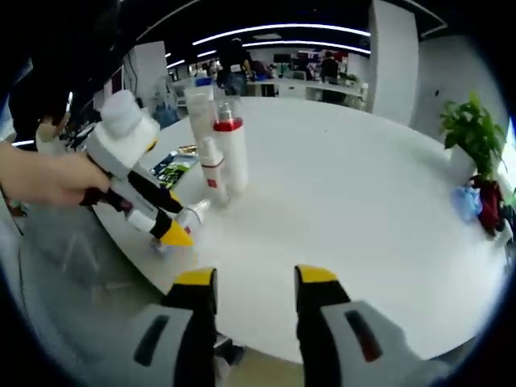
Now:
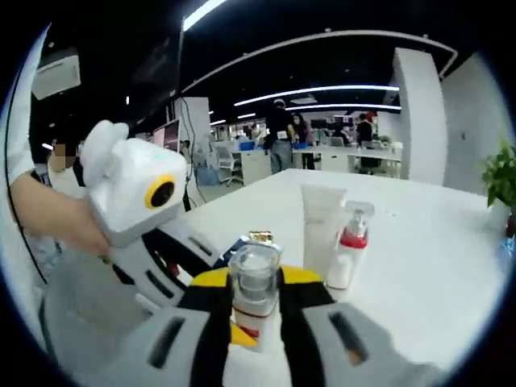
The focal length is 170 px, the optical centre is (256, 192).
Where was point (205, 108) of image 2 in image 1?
[162, 51]
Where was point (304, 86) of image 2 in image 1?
[266, 23]
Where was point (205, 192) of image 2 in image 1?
hidden
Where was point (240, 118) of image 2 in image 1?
[200, 57]
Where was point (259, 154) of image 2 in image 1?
[215, 88]
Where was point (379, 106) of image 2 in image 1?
[349, 48]
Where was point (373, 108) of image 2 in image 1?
[342, 48]
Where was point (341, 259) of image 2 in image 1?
[206, 139]
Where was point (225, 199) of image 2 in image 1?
[168, 129]
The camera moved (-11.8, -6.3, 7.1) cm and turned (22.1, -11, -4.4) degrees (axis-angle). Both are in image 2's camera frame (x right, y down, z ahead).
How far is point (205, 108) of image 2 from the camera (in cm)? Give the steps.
In image 1: (162, 51)
Lens distortion: too large to triangulate
Depth ≈ 438.0 cm
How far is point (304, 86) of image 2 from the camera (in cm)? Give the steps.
In image 1: (266, 23)
Lens distortion: too large to triangulate
Depth ≈ 392.2 cm
